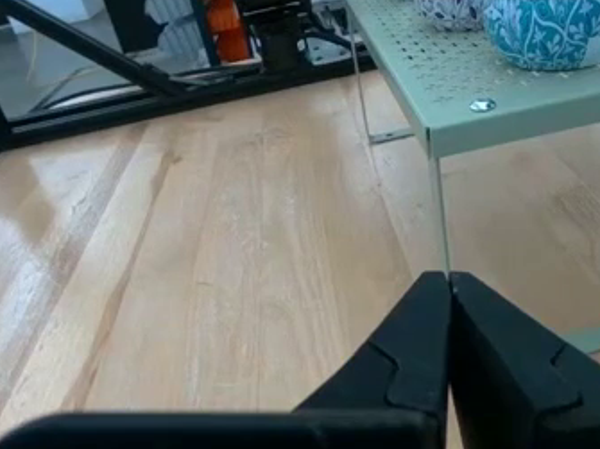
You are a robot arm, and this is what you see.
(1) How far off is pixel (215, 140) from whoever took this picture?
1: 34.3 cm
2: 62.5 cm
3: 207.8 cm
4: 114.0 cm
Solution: 2: 62.5 cm
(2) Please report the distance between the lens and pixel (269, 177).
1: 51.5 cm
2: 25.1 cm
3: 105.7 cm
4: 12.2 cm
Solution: 1: 51.5 cm
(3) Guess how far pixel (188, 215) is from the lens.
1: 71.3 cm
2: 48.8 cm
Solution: 2: 48.8 cm
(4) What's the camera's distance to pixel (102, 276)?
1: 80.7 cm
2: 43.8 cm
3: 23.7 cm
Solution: 2: 43.8 cm
